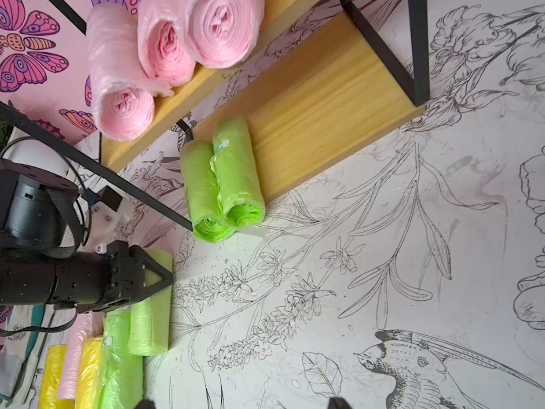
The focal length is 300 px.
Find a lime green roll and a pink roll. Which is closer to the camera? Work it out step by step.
Lime green roll: pixel (234, 163), depth ≈ 35.7 cm
Pink roll: pixel (222, 15), depth ≈ 19.3 cm
Comparison: 19.3 < 35.7
Closer: pink roll
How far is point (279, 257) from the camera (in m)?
0.351
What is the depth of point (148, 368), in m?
0.413
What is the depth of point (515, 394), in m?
0.212
